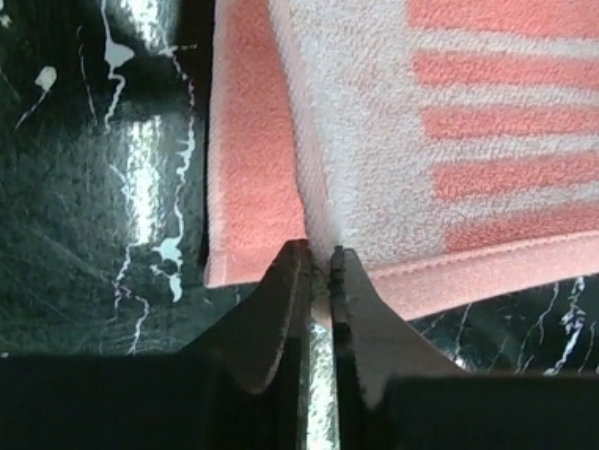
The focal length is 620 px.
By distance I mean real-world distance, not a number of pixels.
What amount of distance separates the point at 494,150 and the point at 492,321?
6.04 inches

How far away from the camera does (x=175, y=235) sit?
21.6 centimetres

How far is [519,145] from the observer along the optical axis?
18.6cm

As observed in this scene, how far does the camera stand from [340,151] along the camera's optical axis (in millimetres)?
158

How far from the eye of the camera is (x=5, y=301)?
203 mm

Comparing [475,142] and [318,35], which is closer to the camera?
[318,35]

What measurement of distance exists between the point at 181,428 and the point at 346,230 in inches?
4.62

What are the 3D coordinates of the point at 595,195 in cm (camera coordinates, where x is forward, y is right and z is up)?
(19.4, 9.6, 0.9)

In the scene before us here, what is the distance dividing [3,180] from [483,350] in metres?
0.240

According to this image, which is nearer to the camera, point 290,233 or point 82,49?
point 82,49

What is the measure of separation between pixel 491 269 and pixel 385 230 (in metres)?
0.035

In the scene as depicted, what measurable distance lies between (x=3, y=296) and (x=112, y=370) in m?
0.182

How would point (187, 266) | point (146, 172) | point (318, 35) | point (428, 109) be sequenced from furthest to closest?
point (187, 266) > point (146, 172) > point (428, 109) > point (318, 35)

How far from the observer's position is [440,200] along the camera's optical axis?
0.171 m

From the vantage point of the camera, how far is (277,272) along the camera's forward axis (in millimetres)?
121

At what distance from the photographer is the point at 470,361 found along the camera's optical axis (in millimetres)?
79

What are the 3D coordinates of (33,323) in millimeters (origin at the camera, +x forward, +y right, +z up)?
(210, -88, -32)

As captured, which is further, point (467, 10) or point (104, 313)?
point (104, 313)

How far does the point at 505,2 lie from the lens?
18.3 cm

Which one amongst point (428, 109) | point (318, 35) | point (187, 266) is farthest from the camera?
point (187, 266)

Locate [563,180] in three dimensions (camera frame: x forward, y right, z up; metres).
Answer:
(0.191, 0.085, 0.014)

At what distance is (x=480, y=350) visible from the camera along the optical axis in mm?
318
